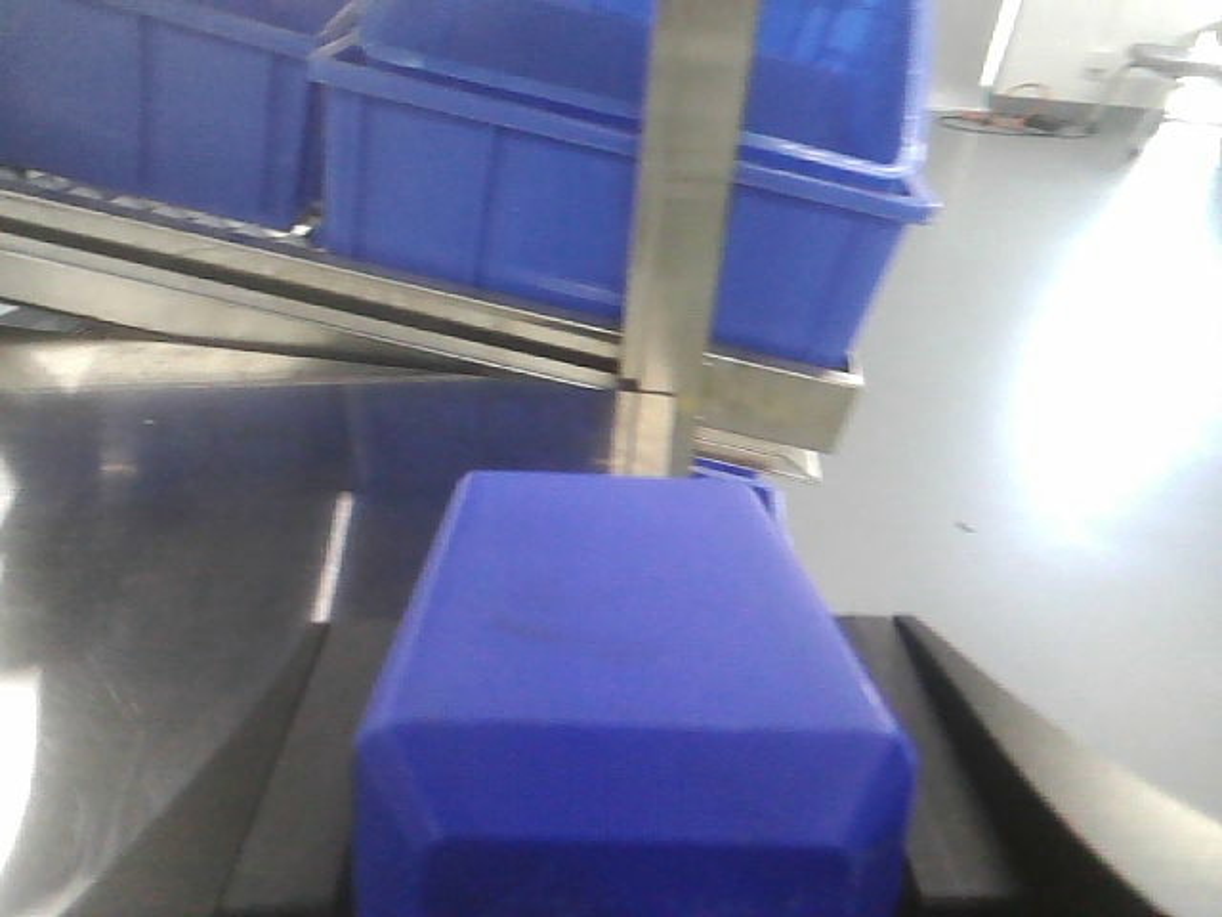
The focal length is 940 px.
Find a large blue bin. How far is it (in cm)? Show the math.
Pixel: (625, 721)
Endpoints: (373, 695), (877, 695)
Size in the image = 877 − 373 = 504 px
Physical size ≈ 3.8 cm
Distance from the camera = focal length × physical size / size in the image = 940 × 3.8 / 504 = 7.1 cm
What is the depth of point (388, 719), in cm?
6.9
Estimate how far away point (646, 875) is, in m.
0.066
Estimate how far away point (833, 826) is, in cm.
6.6
